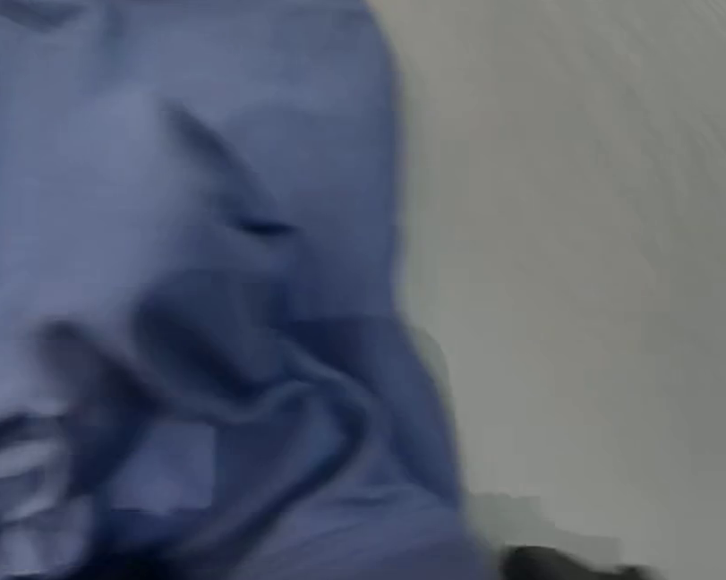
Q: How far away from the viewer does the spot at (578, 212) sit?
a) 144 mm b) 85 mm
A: a
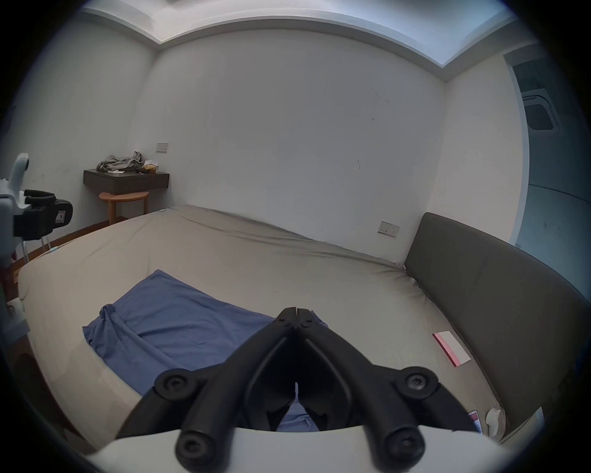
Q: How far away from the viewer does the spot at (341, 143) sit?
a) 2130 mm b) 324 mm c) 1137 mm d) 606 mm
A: c
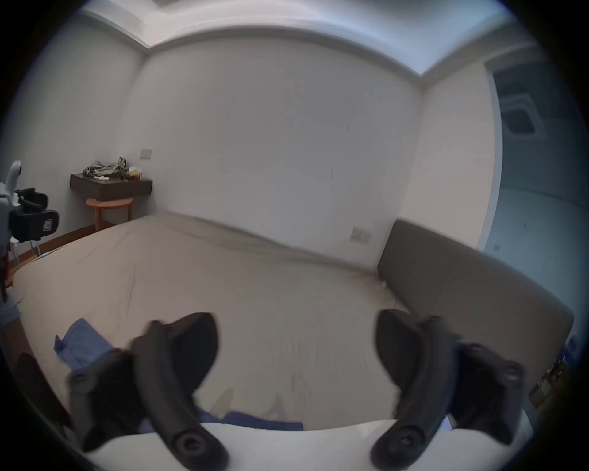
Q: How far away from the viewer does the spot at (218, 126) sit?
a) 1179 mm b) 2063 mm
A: a
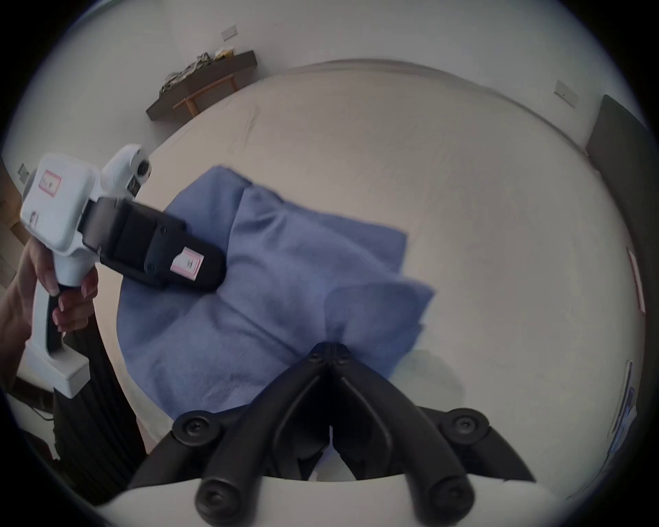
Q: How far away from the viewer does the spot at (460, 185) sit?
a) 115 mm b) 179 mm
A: b
